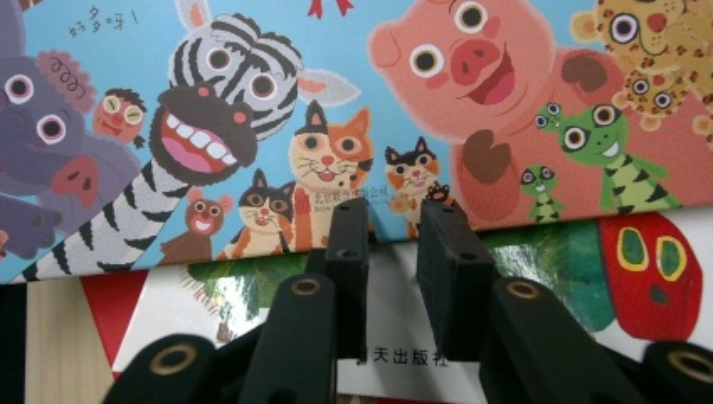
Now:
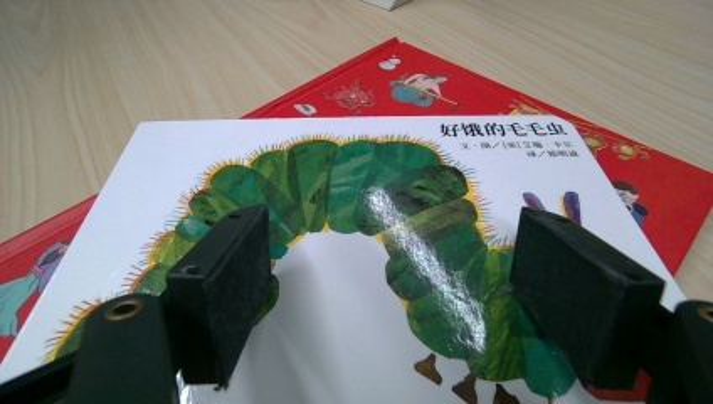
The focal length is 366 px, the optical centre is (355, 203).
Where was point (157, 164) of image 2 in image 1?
hidden
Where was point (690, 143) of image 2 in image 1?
out of view
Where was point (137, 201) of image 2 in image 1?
hidden
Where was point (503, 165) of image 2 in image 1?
hidden
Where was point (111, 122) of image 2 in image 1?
hidden
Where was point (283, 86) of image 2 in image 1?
hidden
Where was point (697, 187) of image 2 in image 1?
out of view
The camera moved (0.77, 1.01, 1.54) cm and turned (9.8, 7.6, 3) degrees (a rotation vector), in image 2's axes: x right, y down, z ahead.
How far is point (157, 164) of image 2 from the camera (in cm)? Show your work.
Match in image 1: hidden, so can't triangulate
Estimated depth ≈ 13.6 cm
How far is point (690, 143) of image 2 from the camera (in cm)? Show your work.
Match in image 1: out of view, so can't triangulate
Estimated depth ≈ 17.0 cm
